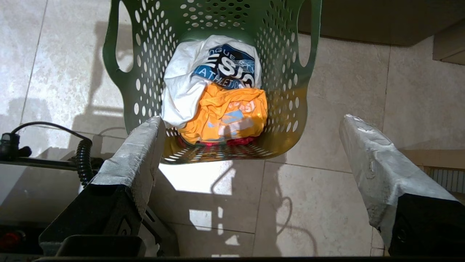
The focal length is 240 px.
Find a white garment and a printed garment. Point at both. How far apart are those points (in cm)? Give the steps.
White garment: at (217, 64), depth: about 48.0 cm
Printed garment: at (230, 118), depth: about 51.2 cm
Offset in the image plane: about 11.3 cm
Depth offset = 51.2 - 48.0 = 3.2 cm
Total distance = sqrt(offset in the image plane^2 + depth offset^2) = sqrt(11.3^2 + 3.2^2) = 11.7 cm
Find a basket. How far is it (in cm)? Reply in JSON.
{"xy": [170, 22], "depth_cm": 54.6}
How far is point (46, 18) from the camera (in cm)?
64.3
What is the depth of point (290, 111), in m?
0.426
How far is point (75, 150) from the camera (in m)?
0.625
